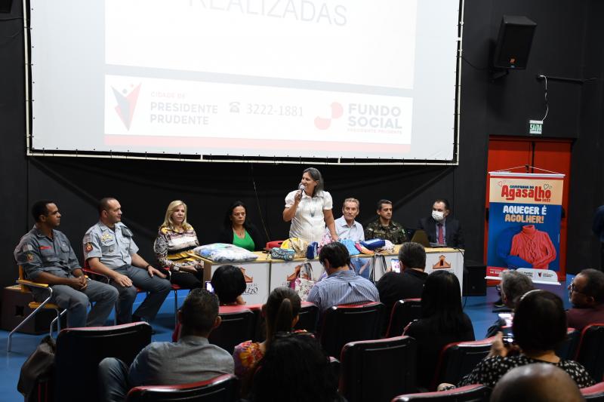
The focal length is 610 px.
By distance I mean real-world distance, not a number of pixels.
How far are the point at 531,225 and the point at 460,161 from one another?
1328mm

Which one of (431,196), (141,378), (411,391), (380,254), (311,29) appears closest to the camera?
(141,378)

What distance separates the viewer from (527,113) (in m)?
8.55

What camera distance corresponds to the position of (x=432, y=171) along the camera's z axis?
8.13 metres

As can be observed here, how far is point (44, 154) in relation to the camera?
5688 millimetres

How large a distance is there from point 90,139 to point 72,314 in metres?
1.96

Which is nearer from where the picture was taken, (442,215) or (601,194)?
(442,215)

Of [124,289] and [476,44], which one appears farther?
[476,44]

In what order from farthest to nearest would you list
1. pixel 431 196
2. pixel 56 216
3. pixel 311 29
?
1. pixel 431 196
2. pixel 311 29
3. pixel 56 216

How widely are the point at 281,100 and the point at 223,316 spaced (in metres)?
4.03

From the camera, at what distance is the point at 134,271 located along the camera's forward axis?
5230 millimetres

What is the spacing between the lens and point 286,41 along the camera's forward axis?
6.72 meters

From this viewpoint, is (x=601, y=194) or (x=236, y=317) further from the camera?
(x=601, y=194)

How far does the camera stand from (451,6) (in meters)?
7.80

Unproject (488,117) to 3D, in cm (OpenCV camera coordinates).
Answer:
(258, -116, 838)

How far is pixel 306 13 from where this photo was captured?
6801 mm

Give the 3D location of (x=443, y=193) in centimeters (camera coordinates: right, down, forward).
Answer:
(192, -10, 822)

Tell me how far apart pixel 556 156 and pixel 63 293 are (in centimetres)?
714

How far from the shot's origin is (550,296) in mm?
2064

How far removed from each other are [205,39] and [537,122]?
4952mm

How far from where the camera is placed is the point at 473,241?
329 inches

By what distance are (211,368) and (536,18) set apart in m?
8.02

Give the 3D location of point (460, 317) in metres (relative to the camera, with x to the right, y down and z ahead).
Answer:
(0.77, 0.57, 2.95)
